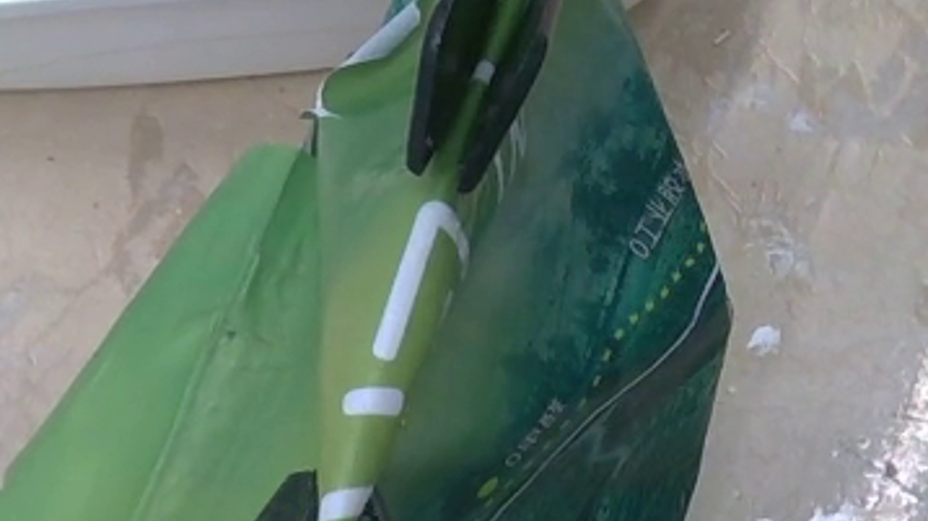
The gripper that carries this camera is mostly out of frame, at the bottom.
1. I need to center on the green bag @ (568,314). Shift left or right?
right
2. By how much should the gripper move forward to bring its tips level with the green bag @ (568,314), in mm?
44
